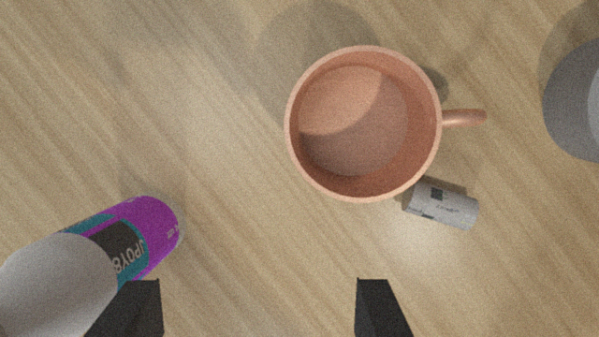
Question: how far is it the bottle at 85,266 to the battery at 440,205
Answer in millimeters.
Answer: Around 229mm.

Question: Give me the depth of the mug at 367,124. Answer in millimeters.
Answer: Around 280mm.

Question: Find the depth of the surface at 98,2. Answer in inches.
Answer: Around 11.2in.

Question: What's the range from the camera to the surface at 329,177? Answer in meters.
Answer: Around 0.262m.

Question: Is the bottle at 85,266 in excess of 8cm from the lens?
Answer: Yes.

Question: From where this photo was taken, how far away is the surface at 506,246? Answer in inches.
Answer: Around 11.5in.

